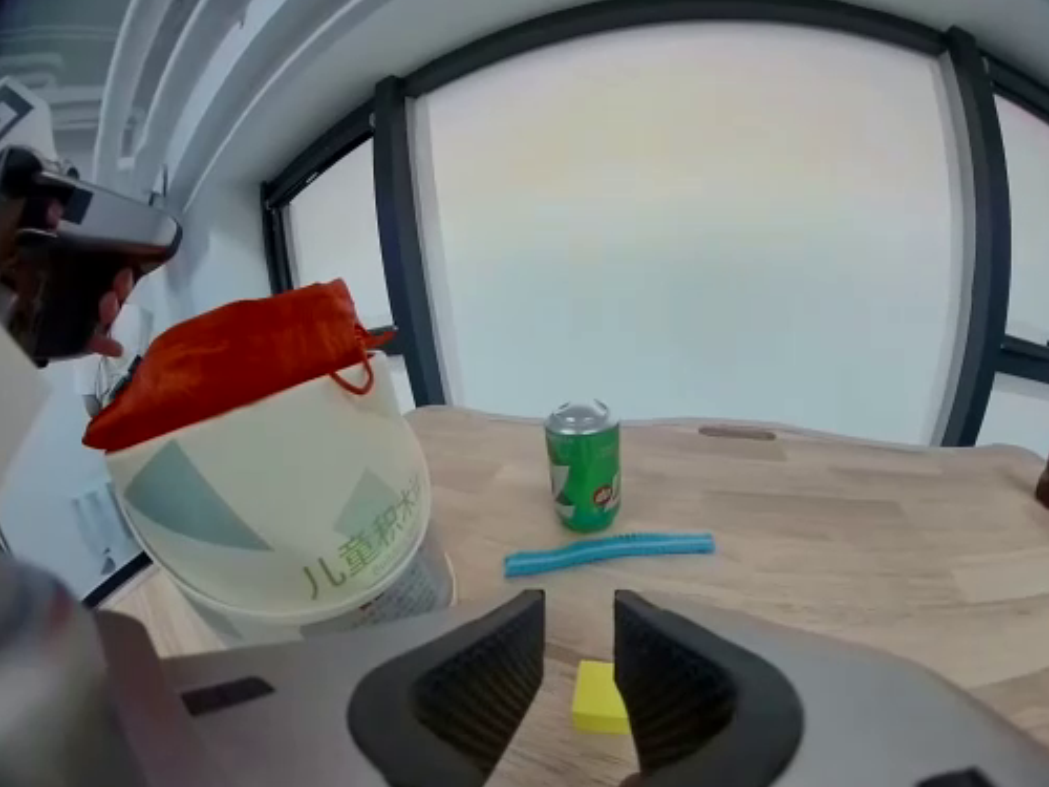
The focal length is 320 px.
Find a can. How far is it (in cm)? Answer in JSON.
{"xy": [584, 466], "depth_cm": 25.8}
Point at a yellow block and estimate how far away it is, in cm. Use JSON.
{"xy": [592, 697], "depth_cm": 13.5}
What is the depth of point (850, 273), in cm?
56.7
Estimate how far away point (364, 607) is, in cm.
13.6
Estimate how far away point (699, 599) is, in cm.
21.5
